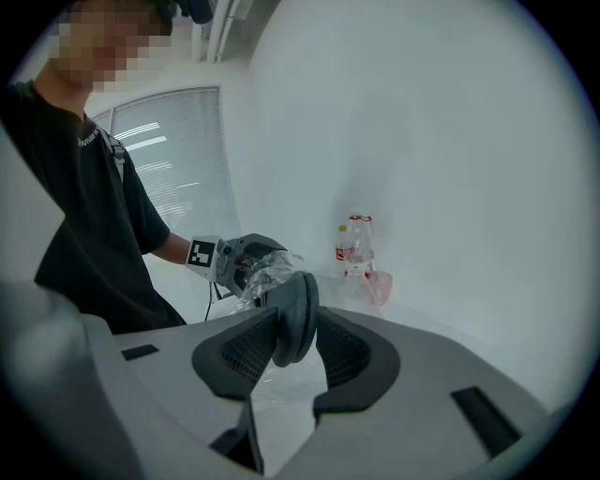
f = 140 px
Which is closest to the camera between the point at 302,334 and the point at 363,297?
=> The nearer one is the point at 302,334.
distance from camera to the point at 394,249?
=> Roughly 36.3 cm.
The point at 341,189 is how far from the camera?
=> About 46.6 cm from the camera.
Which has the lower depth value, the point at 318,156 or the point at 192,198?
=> The point at 318,156 is closer to the camera.
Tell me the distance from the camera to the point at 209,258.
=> The camera is 25.2 cm from the point at 209,258.
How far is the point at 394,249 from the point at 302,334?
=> Just about 38.9 cm.
